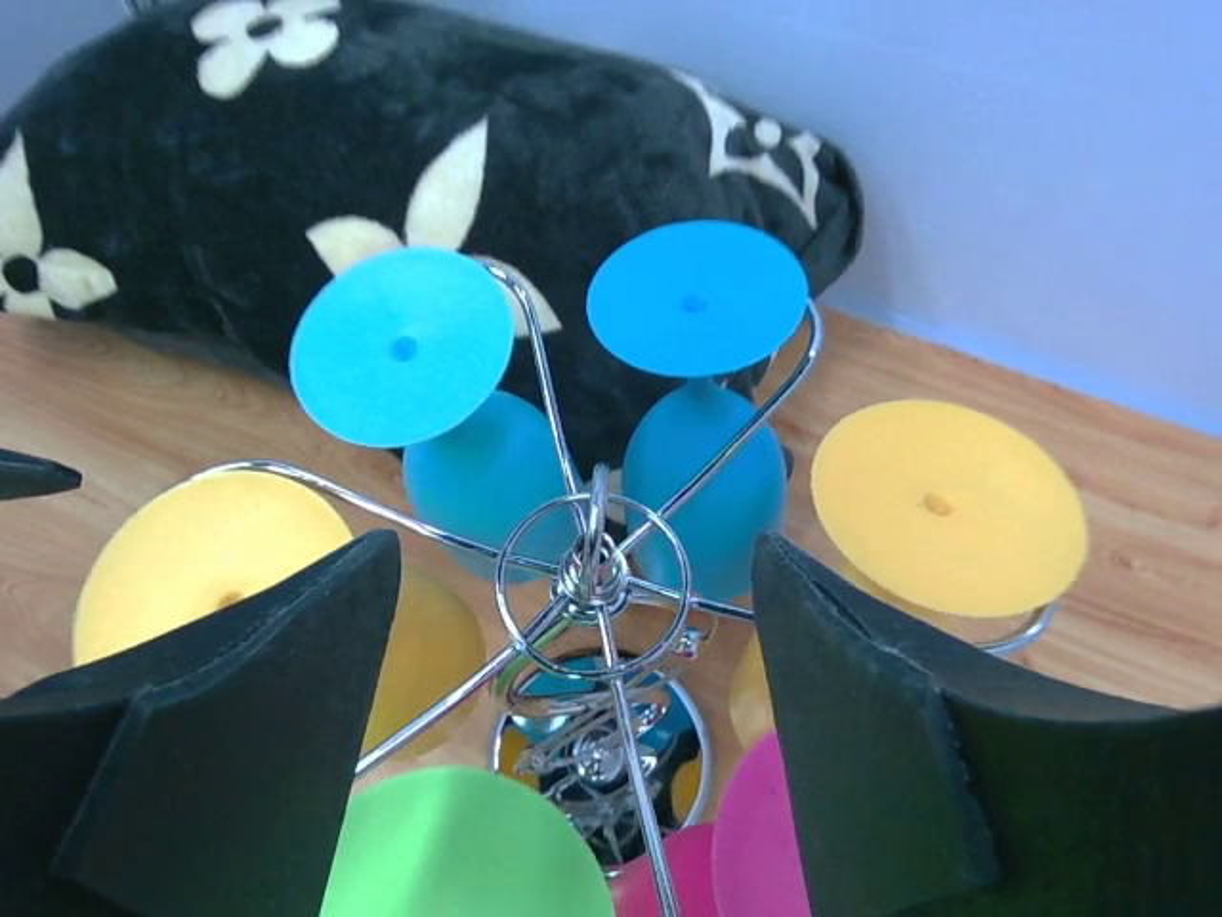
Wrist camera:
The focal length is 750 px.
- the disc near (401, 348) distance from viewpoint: 248 mm
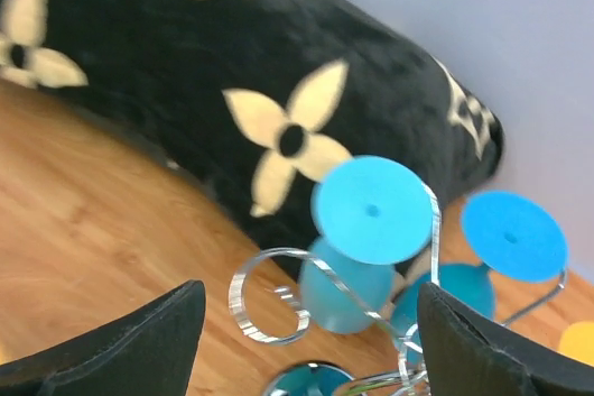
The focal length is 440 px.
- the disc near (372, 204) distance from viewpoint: 277 mm
